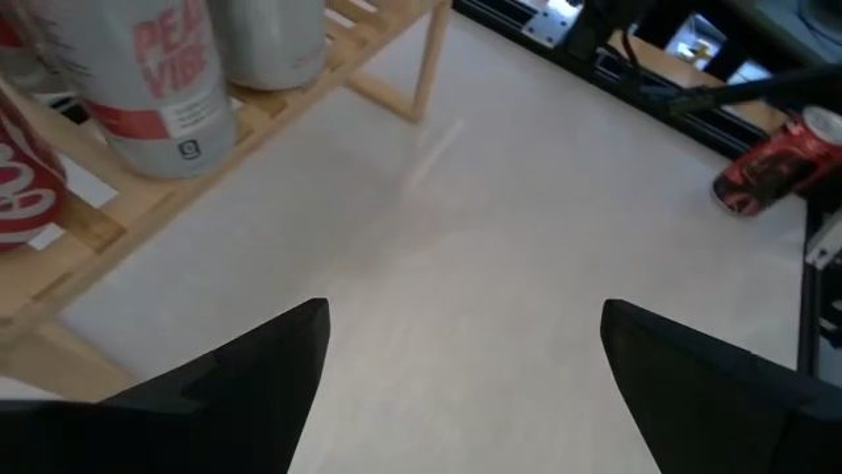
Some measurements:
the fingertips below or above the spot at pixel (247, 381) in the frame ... above
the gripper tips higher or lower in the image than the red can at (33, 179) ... lower
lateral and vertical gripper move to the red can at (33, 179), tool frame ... 159 mm to the left, 23 mm up
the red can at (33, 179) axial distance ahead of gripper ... 61 mm
